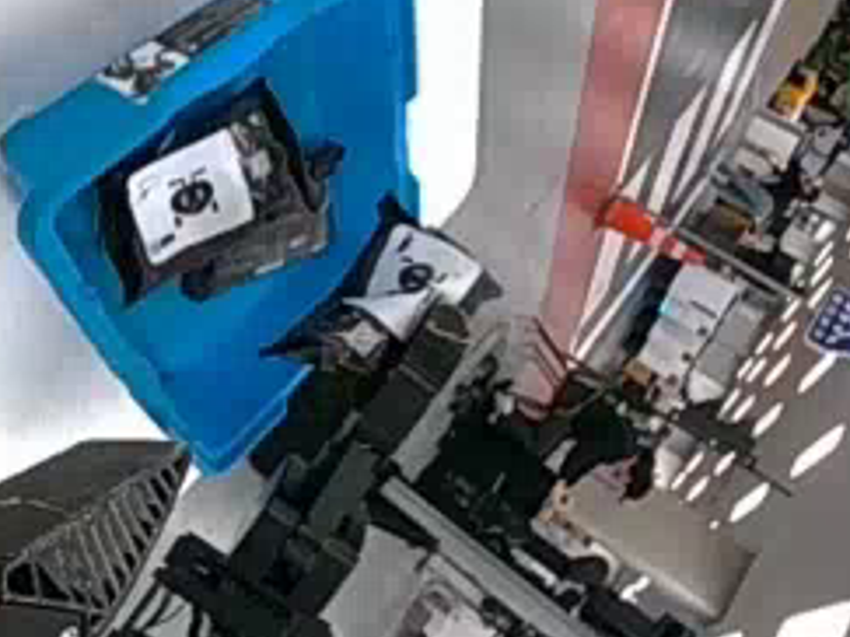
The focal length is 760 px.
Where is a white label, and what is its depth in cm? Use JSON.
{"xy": [187, 190], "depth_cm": 40.4}
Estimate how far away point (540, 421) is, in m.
4.59
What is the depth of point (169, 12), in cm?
38.7
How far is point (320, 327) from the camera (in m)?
0.39
